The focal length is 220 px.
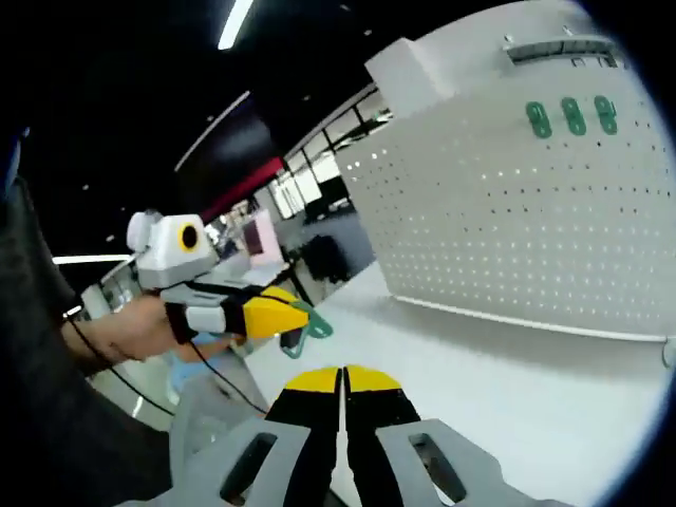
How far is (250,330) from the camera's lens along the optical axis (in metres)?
0.154

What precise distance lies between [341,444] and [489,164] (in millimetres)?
438

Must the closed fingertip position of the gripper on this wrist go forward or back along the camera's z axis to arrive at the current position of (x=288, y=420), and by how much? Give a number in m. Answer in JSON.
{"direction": "back", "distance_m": 0.070}

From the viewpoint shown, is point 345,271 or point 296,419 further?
point 345,271

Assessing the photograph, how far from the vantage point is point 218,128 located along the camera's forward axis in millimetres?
625

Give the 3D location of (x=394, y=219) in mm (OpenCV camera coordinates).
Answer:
(101, -82, 419)

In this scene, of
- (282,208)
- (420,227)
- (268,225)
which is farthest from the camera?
(282,208)

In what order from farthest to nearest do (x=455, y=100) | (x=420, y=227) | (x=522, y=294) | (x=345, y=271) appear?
(x=345, y=271), (x=420, y=227), (x=522, y=294), (x=455, y=100)

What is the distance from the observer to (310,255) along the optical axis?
280.2 cm

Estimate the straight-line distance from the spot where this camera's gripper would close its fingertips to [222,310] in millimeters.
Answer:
106

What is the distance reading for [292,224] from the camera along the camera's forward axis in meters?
5.049

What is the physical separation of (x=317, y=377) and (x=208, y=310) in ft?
0.345

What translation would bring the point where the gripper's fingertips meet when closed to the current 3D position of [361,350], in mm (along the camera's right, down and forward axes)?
(29, 126, 305)

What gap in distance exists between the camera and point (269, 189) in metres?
5.459

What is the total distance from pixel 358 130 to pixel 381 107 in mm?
717

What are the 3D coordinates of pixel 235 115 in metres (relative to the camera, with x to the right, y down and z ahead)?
(-0.372, -0.507, 0.591)

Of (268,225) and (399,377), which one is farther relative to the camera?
(268,225)

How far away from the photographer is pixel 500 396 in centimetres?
20.6

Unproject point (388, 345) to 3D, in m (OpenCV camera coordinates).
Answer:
(0.090, 0.166, 0.412)

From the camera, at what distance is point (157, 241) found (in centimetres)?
14.9

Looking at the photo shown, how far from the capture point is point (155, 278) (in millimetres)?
145

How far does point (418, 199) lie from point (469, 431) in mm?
360

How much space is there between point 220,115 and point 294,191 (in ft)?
16.226

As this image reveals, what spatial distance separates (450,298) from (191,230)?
438 millimetres

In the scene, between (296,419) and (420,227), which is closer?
(296,419)

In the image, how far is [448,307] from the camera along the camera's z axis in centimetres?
42.2

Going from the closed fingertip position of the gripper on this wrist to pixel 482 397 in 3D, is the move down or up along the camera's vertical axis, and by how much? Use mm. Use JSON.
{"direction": "down", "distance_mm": 133}
